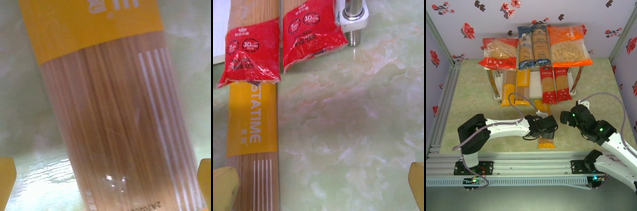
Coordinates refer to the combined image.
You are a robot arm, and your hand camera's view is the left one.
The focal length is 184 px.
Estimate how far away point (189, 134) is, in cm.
14.0
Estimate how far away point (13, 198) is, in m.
0.13
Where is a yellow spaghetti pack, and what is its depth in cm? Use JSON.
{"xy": [113, 127], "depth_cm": 10.7}
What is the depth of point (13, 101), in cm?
12.5
